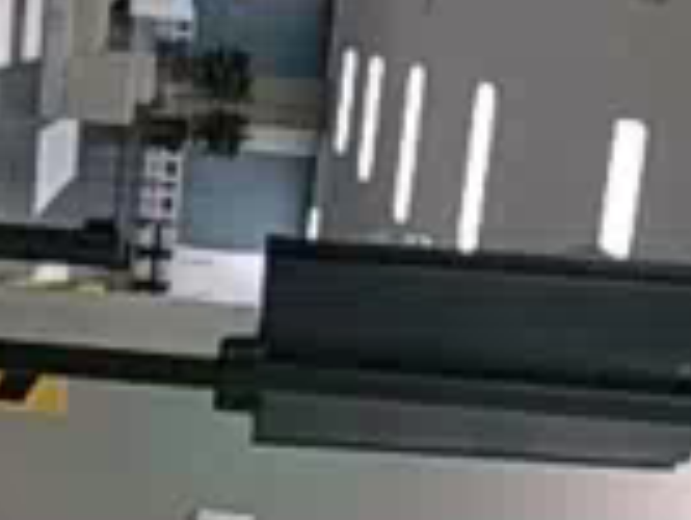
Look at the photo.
Q1. Is the spot at pixel column 163, row 460 less than 6 feet out from the lens? Answer yes or no.
A1. no

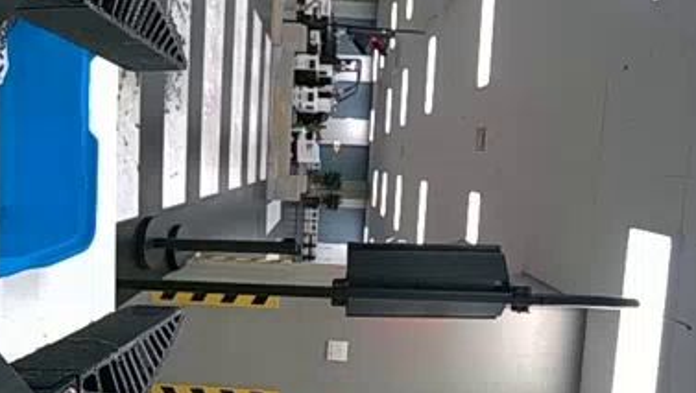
Q2. Is the spot at pixel column 549, row 218 less than 18 feet out from the lens? Answer yes or no.
A2. yes

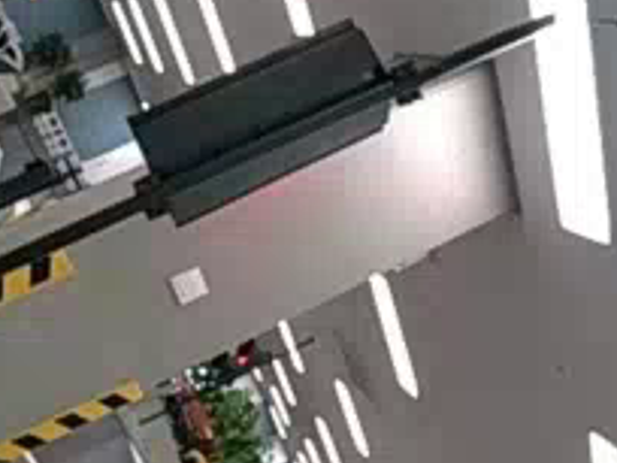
Q3. Is the spot at pixel column 497, row 225 less than 30 feet out from the lens? Answer yes or no.
A3. yes

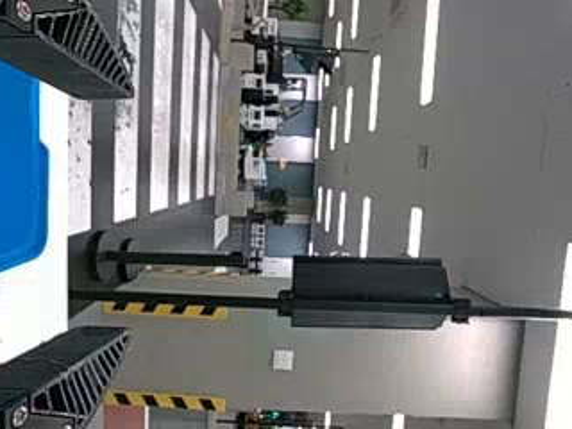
Q4. Is the spot at pixel column 317, row 358 less than 10 feet out from the lens? Answer yes or no.
A4. yes

